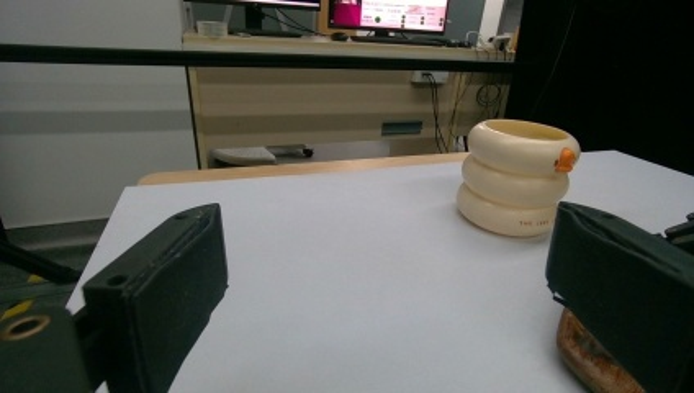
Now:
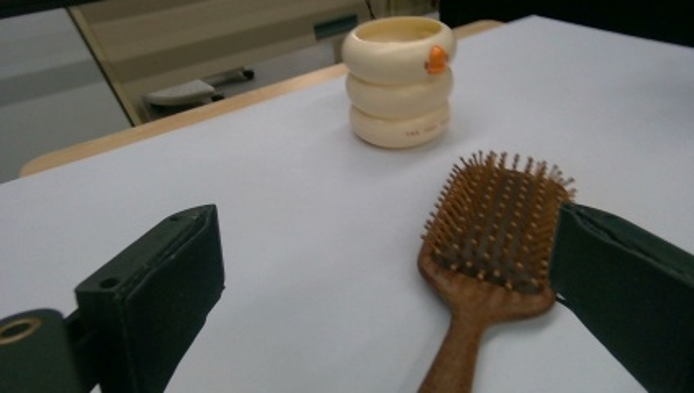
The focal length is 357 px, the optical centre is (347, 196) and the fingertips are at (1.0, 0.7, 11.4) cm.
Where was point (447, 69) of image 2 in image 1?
[566, 173]
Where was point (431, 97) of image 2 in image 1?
[549, 193]
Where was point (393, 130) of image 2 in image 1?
[506, 216]
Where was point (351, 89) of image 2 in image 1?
[468, 170]
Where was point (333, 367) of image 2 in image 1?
out of view
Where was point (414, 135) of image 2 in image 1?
[527, 225]
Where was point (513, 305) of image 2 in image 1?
out of view
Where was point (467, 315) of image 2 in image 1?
out of view
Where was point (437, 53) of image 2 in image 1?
[568, 154]
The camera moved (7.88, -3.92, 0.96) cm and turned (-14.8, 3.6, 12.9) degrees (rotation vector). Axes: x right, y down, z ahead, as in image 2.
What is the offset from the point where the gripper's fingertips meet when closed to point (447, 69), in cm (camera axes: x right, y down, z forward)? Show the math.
Same point in image 1: (566, 173)
Lens distortion: small
With the camera's turn undone = (566, 173) rotated by (14.8, -3.6, -12.9) degrees = (529, 31)
Parallax in x = 529 − 447 = 82 px
Pixels from centre = 529 − 347 = 182 px
Depth = (focal length × move right − pixels from centre × move ahead) / parallax = (357 × 7.88 − 182 × 0.96) / 82 = (2813.16 − 174.72) / 82 = 2638.44 / 82 = 32.2 cm
Right of the camera = (x − centre x) × depth / focal length = (447 − 347) × 32.2 / 357 = 9.0 cm
Down from the camera = (y − centre y) × depth / focal length = (69 − 196) × 32.2 / 357 = -11.5 cm
From the fingertips = (right, down, depth) − fingertips = (9.0, -11.5, 32.2) − (1.0, 0.7, 11.4) = (8.0, -12.2, 20.8) cm
Would closing now pinch that exact spot? no
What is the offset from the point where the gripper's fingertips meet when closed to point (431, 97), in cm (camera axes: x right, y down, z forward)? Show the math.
Same point in image 1: (549, 193)
Lens distortion: small
With the camera's turn undone = (549, 193) rotated by (14.8, -3.6, -12.9) degrees = (514, 57)
Parallax in x = 514 − 431 = 83 px
Pixels from centre = 514 − 347 = 167 px
Depth = (focal length × move right − pixels from centre × move ahead) / parallax = (357 × 7.88 − 167 × 0.96) / 83 = (2813.16 − 160.32) / 83 = 2652.84 / 83 = 32.0 cm
Right of the camera = (x − centre x) × depth / focal length = (431 − 347) × 32.0 / 357 = 7.5 cm
Down from the camera = (y − centre y) × depth / focal length = (97 − 196) × 32.0 / 357 = -8.9 cm
From the fingertips = (right, down, depth) − fingertips = (7.5, -8.9, 32.0) − (1.0, 0.7, 11.4) = (6.5, -9.6, 20.6) cm
Would closing now pinch that exact spot? no
